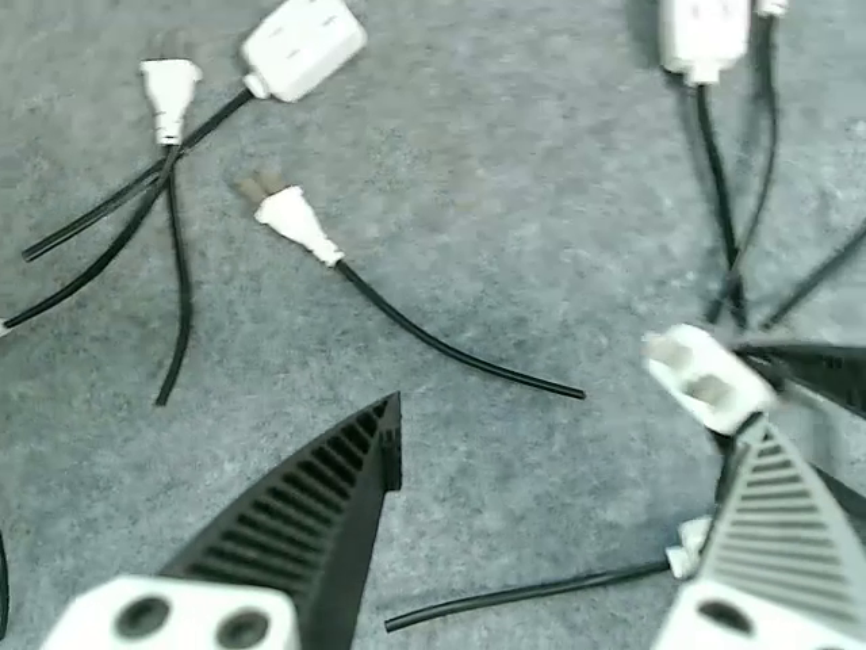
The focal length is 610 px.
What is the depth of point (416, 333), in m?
0.276
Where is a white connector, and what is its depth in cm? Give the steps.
Pixel: (169, 77)
Edges: (171, 58), (171, 144)
Size in pixels = 144 - 58 = 86 px
Actual size ≈ 3.8 cm
Distance from the camera = focal length × actual size / size in pixels = 610 × 3.8 / 86 = 27.0 cm
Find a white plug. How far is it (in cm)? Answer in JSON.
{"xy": [305, 41], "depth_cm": 26.4}
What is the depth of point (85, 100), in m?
0.301
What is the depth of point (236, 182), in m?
0.290
